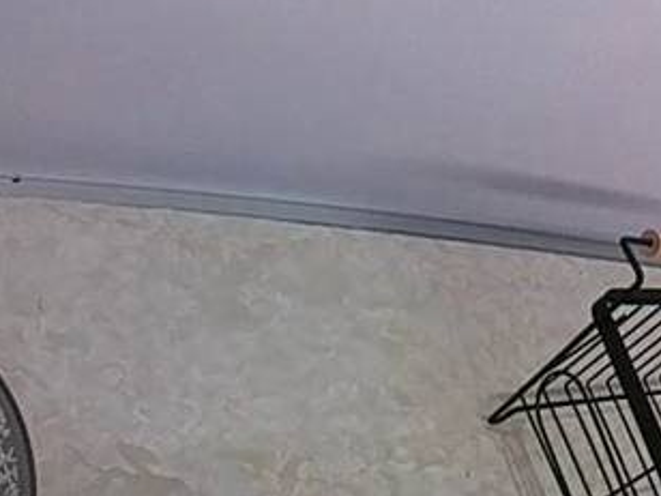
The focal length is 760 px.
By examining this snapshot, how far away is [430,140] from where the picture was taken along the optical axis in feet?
2.064

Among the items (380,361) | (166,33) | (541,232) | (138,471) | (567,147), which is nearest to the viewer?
(138,471)

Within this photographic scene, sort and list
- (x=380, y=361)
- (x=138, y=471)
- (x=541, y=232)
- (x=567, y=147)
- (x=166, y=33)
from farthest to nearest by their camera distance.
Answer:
(x=541, y=232), (x=567, y=147), (x=380, y=361), (x=166, y=33), (x=138, y=471)

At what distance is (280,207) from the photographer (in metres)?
0.626

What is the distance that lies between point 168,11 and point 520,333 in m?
0.395

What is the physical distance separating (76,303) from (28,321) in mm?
36

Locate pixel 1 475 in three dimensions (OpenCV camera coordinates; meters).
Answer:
(-0.170, 0.111, 0.351)

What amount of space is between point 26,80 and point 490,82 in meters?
0.351

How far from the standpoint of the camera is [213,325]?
0.521 m

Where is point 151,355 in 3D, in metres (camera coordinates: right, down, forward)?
(-0.118, 0.068, 0.486)

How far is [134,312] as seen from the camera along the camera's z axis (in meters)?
0.502

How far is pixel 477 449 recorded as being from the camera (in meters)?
0.545

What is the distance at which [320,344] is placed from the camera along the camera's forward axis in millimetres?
548

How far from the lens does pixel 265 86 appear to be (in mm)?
547

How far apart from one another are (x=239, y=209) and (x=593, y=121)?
324 mm

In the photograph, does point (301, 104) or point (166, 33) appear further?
point (301, 104)

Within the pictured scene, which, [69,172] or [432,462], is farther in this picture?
[69,172]

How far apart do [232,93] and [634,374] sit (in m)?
0.338

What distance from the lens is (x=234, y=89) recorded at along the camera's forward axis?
544 mm

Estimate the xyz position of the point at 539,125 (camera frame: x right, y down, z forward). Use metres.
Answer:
(0.181, -0.110, 0.644)

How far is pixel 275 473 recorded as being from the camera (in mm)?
467

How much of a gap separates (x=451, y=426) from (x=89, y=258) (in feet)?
0.953

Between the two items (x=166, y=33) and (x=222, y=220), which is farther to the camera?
(x=222, y=220)
